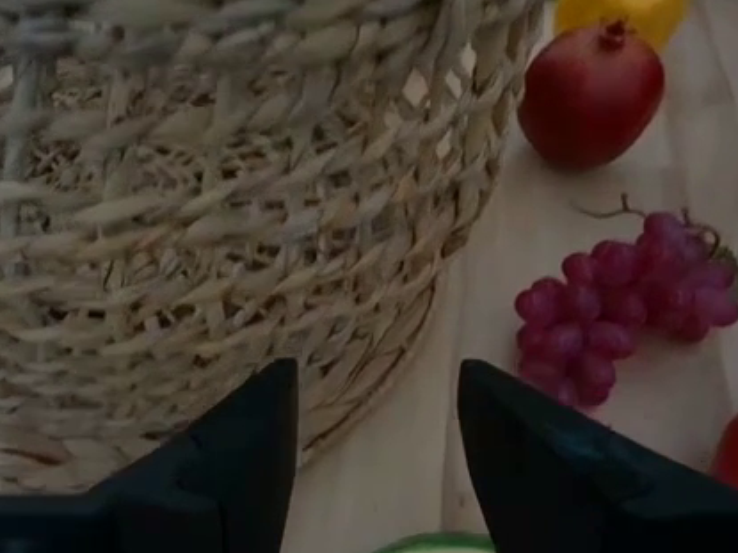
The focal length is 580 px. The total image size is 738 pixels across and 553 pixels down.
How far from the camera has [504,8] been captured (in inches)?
6.98

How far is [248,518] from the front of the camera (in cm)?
6.5

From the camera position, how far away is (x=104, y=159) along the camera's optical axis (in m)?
0.15

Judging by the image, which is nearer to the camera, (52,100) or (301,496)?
(52,100)

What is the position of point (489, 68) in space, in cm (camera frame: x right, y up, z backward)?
(3.9, 6.8, -19.3)

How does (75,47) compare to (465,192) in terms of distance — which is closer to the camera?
(75,47)

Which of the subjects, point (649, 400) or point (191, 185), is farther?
point (649, 400)

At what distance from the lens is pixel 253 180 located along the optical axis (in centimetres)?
16.5

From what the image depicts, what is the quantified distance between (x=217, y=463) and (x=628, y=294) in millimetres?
266

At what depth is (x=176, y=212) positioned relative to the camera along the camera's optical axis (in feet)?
0.53

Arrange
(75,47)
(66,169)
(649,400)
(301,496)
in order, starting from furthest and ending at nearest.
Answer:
1. (649,400)
2. (301,496)
3. (66,169)
4. (75,47)

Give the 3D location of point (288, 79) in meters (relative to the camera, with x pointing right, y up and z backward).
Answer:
(-0.022, 0.053, -0.156)

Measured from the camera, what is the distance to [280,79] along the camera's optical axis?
0.15m

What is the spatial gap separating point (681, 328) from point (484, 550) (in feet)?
0.51

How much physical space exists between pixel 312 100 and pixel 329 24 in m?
0.02

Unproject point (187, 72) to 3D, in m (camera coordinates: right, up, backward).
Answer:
(-0.046, 0.052, -0.145)

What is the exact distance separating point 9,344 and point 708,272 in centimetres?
30.8

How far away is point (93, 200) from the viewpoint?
15.3 cm

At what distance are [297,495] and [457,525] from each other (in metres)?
0.07

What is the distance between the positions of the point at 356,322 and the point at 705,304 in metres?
0.17

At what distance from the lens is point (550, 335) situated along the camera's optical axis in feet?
0.94

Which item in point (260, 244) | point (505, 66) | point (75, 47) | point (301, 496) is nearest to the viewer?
point (75, 47)

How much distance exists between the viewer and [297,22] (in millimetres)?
143
